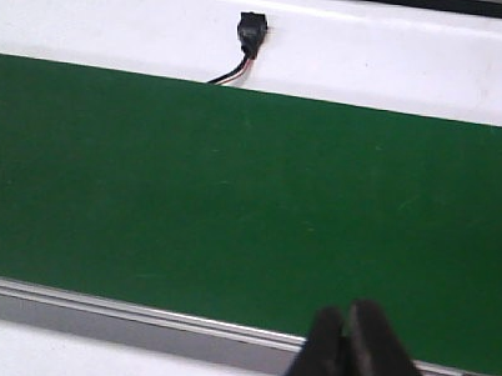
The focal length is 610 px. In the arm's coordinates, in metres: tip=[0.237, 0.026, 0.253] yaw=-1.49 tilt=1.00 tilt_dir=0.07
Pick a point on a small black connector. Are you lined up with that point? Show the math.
Small black connector: at (252, 28)
Going straight down, the gripper lands: below the image
Error right in the image ≈ -0.072 m
Error up in the image ≈ 0.354 m
Image right, in the arm's axes = (cos(yaw), sin(yaw)) = (cos(-1.49), sin(-1.49)) = (0.081, -0.997)
Image up, in the arm's axes = (-sin(yaw), cos(yaw)) = (0.997, 0.081)
Move = error right · image right + error up · image up = -0.072 · (0.081, -0.997) + 0.354 · (0.997, 0.081) = (0.347, 0.100) m
New position = tip + move = (0.237, 0.026) + (0.347, 0.100) = (0.584, 0.126) m
Length of the move = √(0.347² + 0.100²) = 0.361 m
Lined up (within 0.02 m)? 0.361 ≥ 0.02, so no
